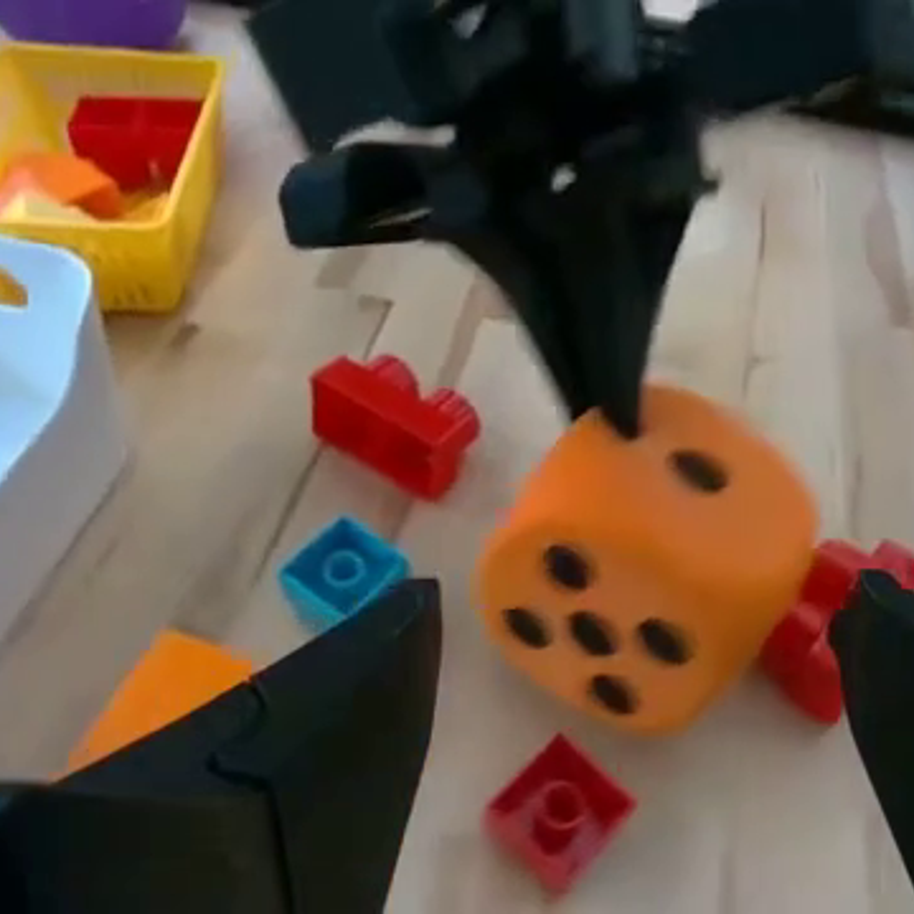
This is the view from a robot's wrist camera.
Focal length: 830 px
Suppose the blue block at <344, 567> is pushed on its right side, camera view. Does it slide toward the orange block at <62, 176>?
yes
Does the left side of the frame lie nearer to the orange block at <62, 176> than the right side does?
yes
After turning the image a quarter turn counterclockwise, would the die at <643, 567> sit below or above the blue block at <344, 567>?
above
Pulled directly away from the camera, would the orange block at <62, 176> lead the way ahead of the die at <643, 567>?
yes
